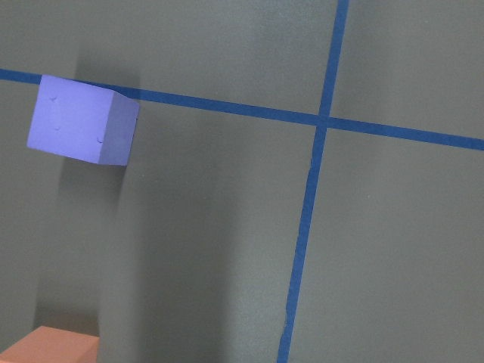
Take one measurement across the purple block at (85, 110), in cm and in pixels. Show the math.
Real span ≈ 6.0 cm
Edge pixels: (75, 159), (92, 84)
Span in pixels = √((92 − 75)² + (159 − 84)²) = 77 px
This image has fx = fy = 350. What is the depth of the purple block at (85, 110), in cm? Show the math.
Distance = focal length × real span / span in pixels = 350 × 6.0 / 77 = 27.3 cm
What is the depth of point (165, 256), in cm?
33.4
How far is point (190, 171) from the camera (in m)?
0.331
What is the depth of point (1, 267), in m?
0.341
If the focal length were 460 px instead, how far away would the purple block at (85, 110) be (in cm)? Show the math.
Distance = focal length × real span / span in pixels = 460 × 6.0 / 77 = 35.8 cm
